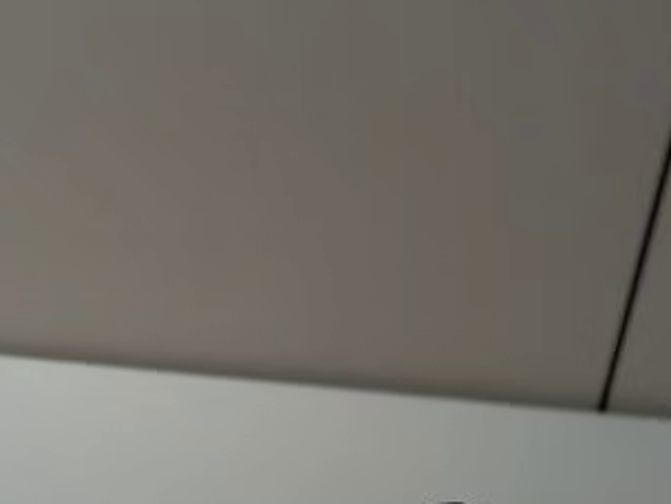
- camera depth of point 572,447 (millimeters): 442
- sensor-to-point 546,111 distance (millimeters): 404
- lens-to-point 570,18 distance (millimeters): 385
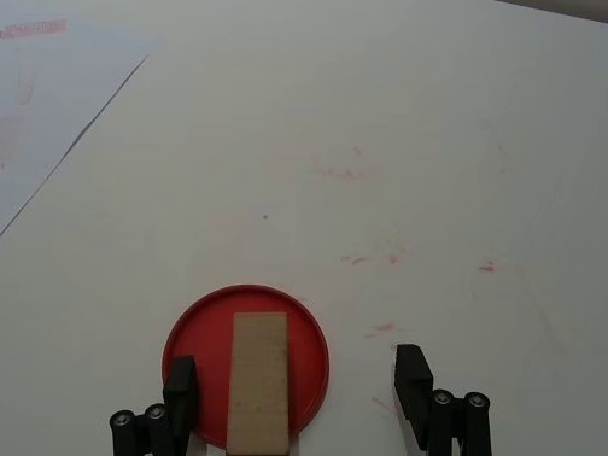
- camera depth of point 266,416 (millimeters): 158
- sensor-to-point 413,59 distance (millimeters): 302
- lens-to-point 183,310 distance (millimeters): 208
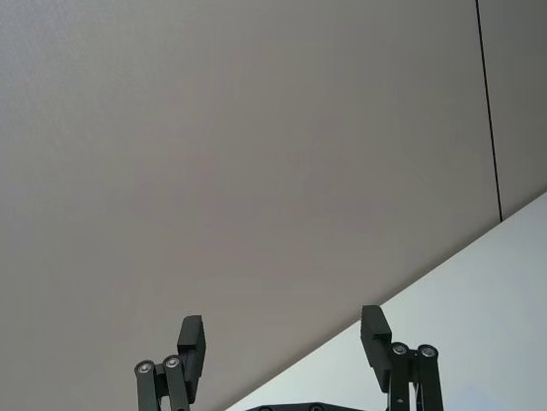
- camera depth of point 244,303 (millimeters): 374
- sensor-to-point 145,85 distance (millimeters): 293
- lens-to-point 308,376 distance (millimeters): 386
